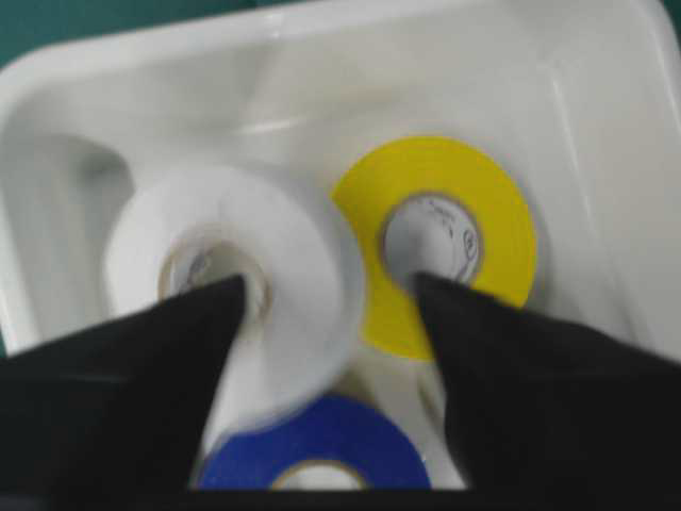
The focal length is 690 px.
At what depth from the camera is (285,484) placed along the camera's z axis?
220 mm

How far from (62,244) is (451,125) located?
14.1cm

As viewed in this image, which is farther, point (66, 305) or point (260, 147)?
point (260, 147)

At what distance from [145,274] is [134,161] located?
0.090 m

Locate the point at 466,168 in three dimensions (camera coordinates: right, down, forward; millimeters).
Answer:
(43, -32, 227)

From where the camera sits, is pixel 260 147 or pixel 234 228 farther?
pixel 260 147

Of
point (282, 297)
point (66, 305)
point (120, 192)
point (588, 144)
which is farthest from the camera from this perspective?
point (588, 144)

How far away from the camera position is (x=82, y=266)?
21.6cm

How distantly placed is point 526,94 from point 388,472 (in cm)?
14.9

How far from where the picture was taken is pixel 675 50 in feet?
0.717

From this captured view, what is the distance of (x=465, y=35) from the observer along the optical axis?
23.3cm

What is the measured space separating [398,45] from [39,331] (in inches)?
5.51

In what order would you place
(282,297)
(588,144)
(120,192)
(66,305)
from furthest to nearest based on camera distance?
(588,144)
(120,192)
(66,305)
(282,297)

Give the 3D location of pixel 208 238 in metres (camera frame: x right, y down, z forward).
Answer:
(-0.027, -0.006, 0.147)

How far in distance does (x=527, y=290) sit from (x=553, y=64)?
0.089 metres

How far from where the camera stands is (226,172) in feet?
0.485

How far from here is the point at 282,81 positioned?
225 mm

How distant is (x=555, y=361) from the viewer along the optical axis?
3.72 inches

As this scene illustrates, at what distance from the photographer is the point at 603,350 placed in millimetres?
96

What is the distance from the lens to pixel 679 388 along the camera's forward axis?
0.083 metres

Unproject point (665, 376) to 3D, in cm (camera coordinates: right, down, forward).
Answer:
(4.1, 1.4, 8.7)
